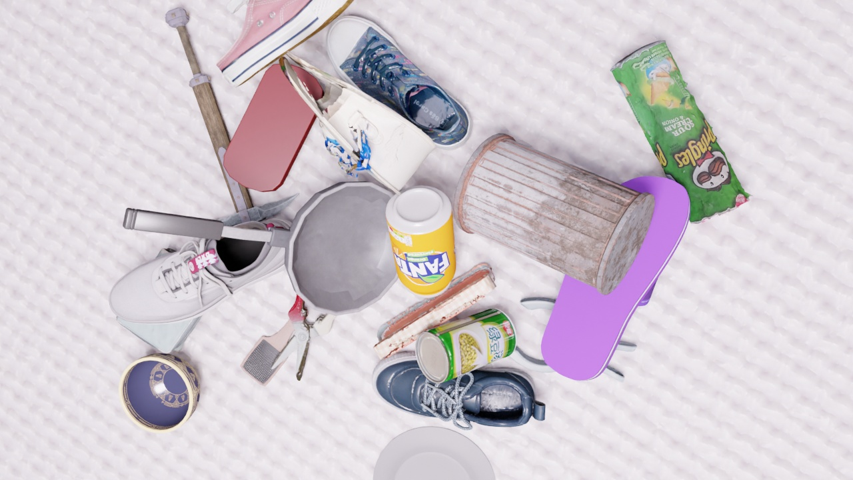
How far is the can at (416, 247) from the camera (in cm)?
76.8
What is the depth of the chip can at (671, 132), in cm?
74.6
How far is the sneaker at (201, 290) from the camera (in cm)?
79.6
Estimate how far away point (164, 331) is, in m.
0.853
